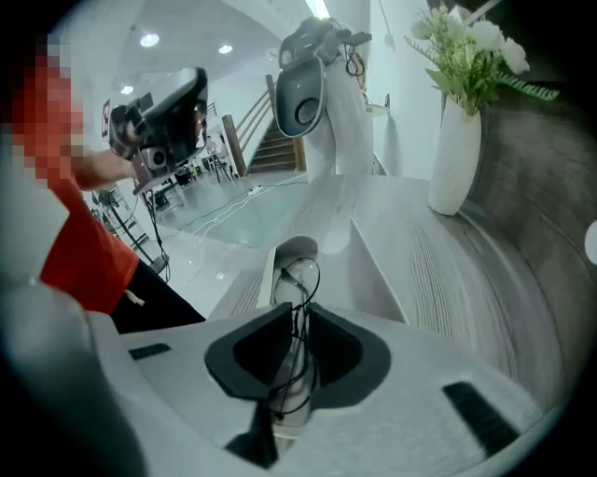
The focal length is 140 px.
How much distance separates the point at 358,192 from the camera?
0.308m

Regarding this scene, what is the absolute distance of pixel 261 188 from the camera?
194.1 cm

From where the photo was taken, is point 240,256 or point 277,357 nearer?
point 277,357

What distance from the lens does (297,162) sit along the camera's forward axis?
7.364ft

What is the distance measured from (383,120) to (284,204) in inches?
62.05

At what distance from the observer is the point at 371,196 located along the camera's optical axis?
0.288 metres

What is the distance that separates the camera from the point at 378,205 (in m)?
0.257

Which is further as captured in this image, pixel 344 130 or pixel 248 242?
pixel 248 242

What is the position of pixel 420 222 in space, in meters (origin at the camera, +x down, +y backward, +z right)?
(-0.022, -0.199, 0.210)

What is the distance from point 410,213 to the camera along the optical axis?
22.0cm

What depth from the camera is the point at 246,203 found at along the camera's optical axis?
168.6 centimetres

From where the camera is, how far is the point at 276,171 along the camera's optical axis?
244.0cm

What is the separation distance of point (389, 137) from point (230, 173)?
284.1cm

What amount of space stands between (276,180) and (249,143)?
170.1 cm

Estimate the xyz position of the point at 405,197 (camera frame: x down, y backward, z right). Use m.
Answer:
(-0.086, -0.266, 0.238)

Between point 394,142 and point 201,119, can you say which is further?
point 394,142

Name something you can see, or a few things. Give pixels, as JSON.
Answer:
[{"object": "thin black-wire glasses", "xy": [301, 281]}, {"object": "case", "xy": [289, 250]}]

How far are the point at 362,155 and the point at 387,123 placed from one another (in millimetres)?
944
